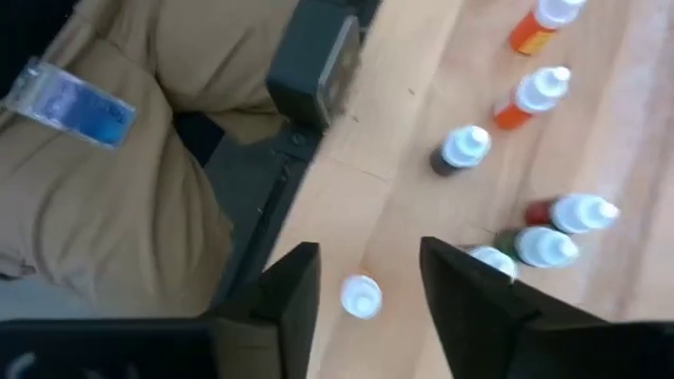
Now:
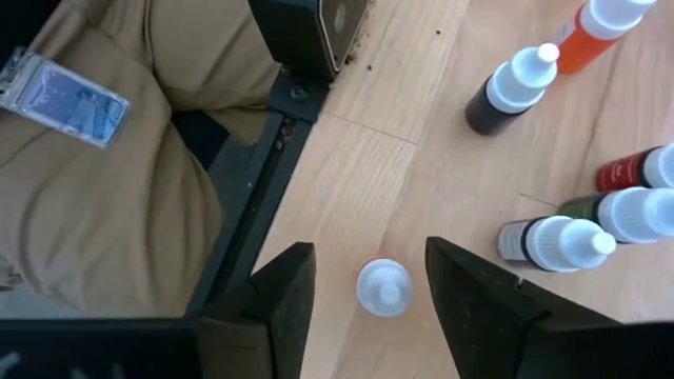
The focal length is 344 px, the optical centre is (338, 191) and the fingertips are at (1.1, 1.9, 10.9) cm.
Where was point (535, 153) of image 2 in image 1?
[481, 191]
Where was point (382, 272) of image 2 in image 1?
[360, 285]
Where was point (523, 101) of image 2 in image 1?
[467, 162]
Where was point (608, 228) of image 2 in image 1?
[520, 256]
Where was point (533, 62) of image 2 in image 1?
[469, 141]
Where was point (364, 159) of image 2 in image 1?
[351, 191]
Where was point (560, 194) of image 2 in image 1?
[498, 223]
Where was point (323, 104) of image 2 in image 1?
[318, 147]
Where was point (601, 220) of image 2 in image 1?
[518, 249]
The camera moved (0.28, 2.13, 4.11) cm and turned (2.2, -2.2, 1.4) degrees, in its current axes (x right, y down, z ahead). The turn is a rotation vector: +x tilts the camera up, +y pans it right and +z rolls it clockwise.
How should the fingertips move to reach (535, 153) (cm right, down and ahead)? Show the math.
In image 1: (481, 191)
Lens distortion: small
Corrected for the turn = (481, 191) rotated by (-2.2, 2.2, -1.4) degrees = (497, 201)
Disparity in y = 201 − 153 = 48 px
Pixels from centre = 201 − 191 = 10 px
Depth = (focal length × move down − pixels from centre × move ahead) / disparity = (344 × 2.13 − 10 × 4.11) / 48 = (732.72 − 41.1) / 48 = 691.62 / 48 = 14.4 cm
Right of the camera = (x − centre x) × depth / focal length = (535 − 338) × 14.4 / 344 = 8.2 cm
Down from the camera = (y − centre y) × depth / focal length = (153 − 191) × 14.4 / 344 = -1.6 cm
From the fingertips = (right, down, depth) − fingertips = (8.2, -1.6, 14.4) − (1.1, 1.9, 10.9) = (7.1, -3.5, 3.5) cm
Between the fingers? no
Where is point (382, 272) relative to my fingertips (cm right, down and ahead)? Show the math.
In image 1: (360, 285)
Lens distortion: small
Corrected for the turn = (360, 285) rotated by (-2.2, 2.2, -1.4) degrees = (376, 299)
Disparity in y = 299 − 272 = 27 px
Pixels from centre = 299 − 191 = 108 px
Depth = (focal length × move down − pixels from centre × move ahead) / disparity = (344 × 2.13 − 108 × 4.11) / 27 = (732.72 − 443.88) / 27 = 288.84 / 27 = 10.7 cm
Right of the camera = (x − centre x) × depth / focal length = (382 − 338) × 10.7 / 344 = 1.4 cm
Down from the camera = (y − centre y) × depth / focal length = (272 − 191) × 10.7 / 344 = 2.5 cm
From the fingertips = (right, down, depth) − fingertips = (1.4, 2.5, 10.7) − (1.1, 1.9, 10.9) = (0.3, 0.6, -0.2) cm
Between the fingers? yes
